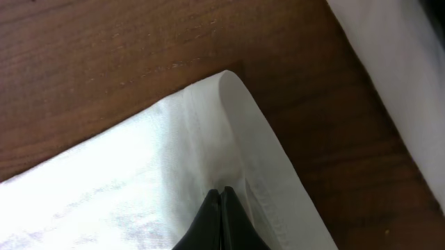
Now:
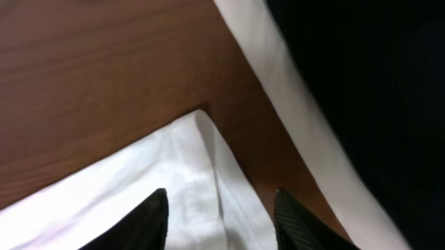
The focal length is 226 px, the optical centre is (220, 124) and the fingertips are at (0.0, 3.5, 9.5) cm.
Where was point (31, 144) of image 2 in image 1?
out of view
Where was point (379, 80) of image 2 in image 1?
out of view
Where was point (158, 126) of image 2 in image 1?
[165, 94]
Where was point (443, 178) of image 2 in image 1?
out of view
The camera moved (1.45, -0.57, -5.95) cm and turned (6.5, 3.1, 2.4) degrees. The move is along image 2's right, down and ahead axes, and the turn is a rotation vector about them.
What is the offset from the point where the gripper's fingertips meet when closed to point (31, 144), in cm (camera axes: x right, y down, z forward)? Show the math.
In image 1: out of view, so can't triangulate
Depth by eye ≈ 18.1 cm
Right of the camera ≈ -15.3 cm
Down from the camera ≈ 1.6 cm
From the fingertips = (right, down, depth) − fingertips = (-15.3, 1.6, 18.1) − (0.0, 3.5, 9.5) = (-15.3, -1.9, 8.6) cm
If I closed now, would that point be between the fingertips? no
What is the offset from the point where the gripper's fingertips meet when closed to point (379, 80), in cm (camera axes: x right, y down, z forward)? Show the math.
In image 1: out of view, so can't triangulate
Depth by eye ≈ 13.0 cm
Right of the camera = (x − centre x) × depth ÷ focal length = (379 − 220) × 13.0 ÷ 226 = 9.1 cm
Down from the camera = (y − centre y) × depth ÷ focal length = (80 − 124) × 13.0 ÷ 226 = -2.5 cm
From the fingertips = (right, down, depth) − fingertips = (9.1, -2.5, 13.0) − (0.0, 3.5, 9.5) = (9.1, -6.0, 3.5) cm
If I closed now, would that point be between the fingertips? no
